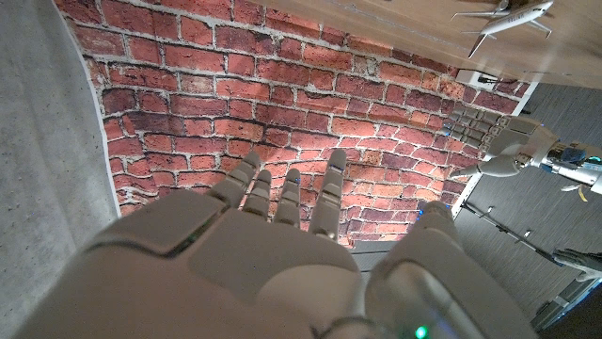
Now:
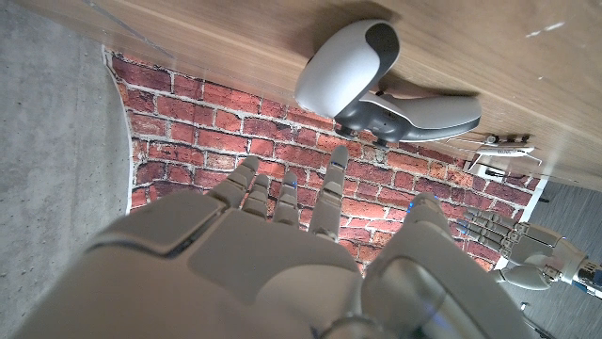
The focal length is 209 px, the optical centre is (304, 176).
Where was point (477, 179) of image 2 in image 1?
[468, 89]
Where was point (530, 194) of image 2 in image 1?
[517, 101]
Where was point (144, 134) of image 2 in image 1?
[98, 54]
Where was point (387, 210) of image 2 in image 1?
[377, 127]
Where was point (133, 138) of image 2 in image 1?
[85, 57]
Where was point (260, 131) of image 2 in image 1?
[236, 44]
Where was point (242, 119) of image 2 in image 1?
[212, 28]
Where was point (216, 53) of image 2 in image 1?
out of view
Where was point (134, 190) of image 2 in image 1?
[105, 121]
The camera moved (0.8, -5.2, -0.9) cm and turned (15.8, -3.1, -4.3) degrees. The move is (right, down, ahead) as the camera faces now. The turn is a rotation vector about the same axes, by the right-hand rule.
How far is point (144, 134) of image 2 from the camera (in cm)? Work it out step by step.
In image 1: (98, 54)
Lens distortion: small, but non-square pixels can throw off triangulation
Depth by eye ≈ 70.3 cm
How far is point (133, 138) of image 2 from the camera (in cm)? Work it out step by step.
In image 1: (85, 57)
Lens distortion: small, but non-square pixels can throw off triangulation
Depth by eye ≈ 59.3 cm
